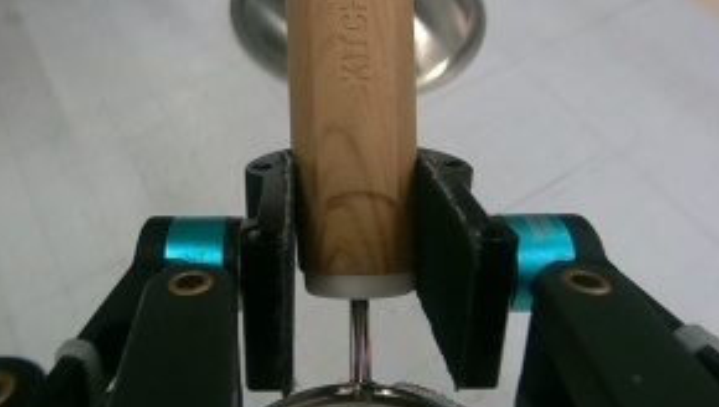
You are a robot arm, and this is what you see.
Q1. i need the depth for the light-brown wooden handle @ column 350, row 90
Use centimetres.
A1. 9.7 centimeters

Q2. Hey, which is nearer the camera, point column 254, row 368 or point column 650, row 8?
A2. Point column 254, row 368

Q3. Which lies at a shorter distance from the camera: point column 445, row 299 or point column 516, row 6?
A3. Point column 445, row 299

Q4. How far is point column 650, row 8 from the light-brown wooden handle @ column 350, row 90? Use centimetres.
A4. 31.5 centimeters

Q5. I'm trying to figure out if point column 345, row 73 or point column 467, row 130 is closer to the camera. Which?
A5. Point column 345, row 73

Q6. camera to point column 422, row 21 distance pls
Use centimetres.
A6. 30.4 centimeters

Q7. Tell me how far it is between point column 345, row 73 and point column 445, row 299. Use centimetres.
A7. 4.3 centimeters

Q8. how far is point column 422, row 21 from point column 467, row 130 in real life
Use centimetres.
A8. 7.4 centimeters

